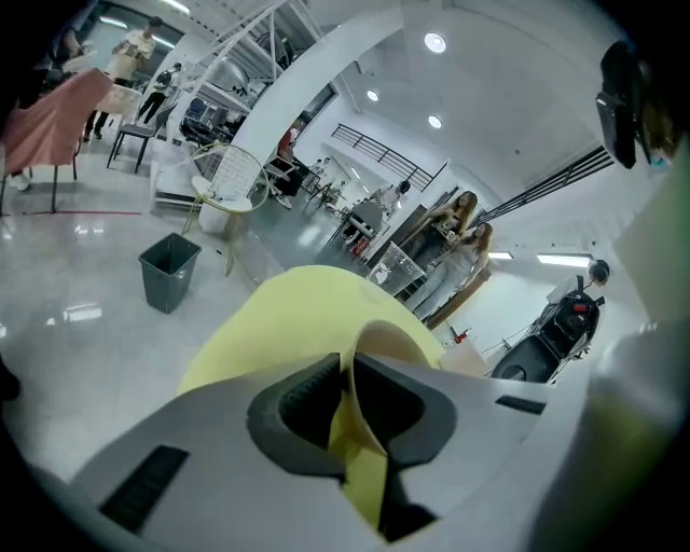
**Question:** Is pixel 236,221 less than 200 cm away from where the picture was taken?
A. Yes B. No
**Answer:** A

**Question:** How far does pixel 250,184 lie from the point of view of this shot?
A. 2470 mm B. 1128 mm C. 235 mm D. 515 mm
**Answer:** B

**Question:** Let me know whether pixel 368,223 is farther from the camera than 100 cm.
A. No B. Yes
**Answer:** B

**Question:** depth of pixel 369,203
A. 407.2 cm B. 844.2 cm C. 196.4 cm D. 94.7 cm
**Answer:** C

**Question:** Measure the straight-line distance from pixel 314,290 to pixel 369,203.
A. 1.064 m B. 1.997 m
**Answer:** B

